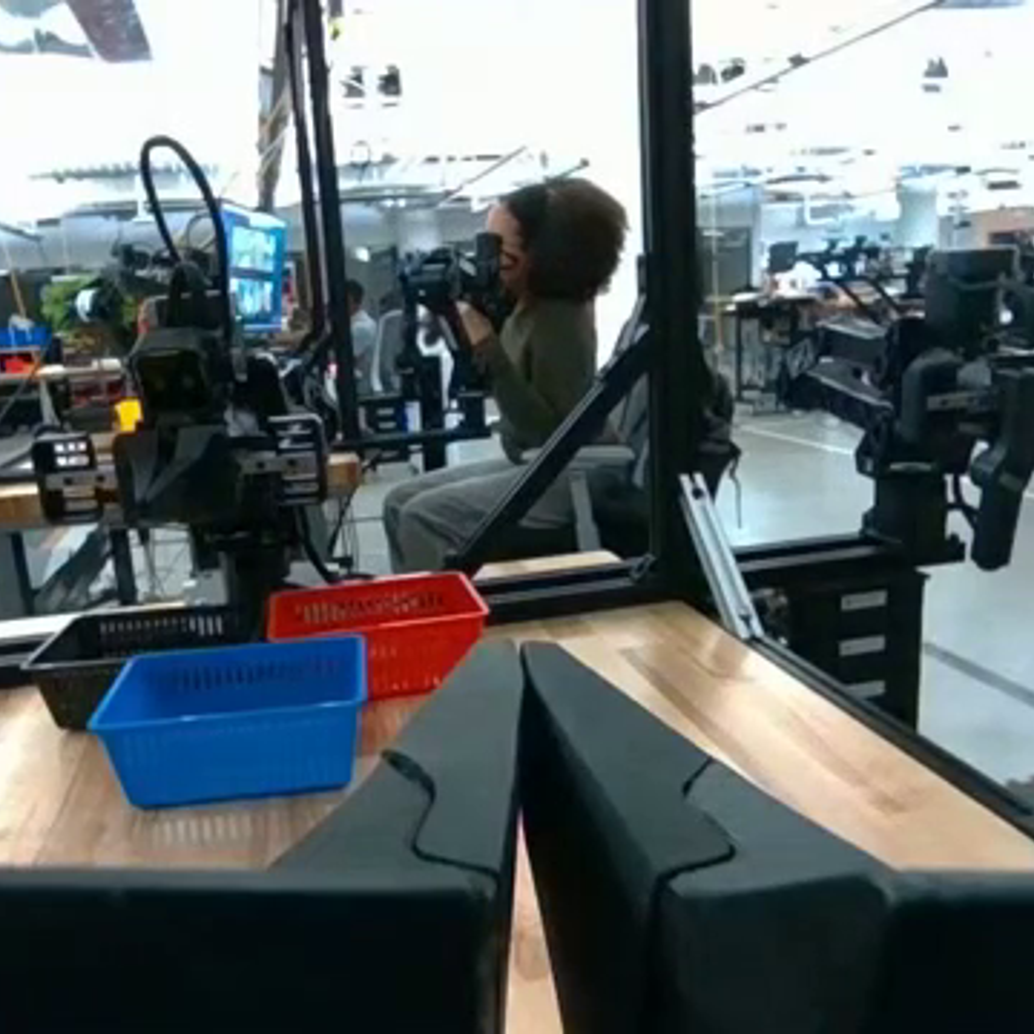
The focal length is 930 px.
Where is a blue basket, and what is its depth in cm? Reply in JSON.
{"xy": [222, 722], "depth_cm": 52.2}
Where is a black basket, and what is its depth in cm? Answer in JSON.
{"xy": [61, 670], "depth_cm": 62.3}
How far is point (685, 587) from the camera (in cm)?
81.7
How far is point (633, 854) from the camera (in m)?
0.063
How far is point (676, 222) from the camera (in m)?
0.756
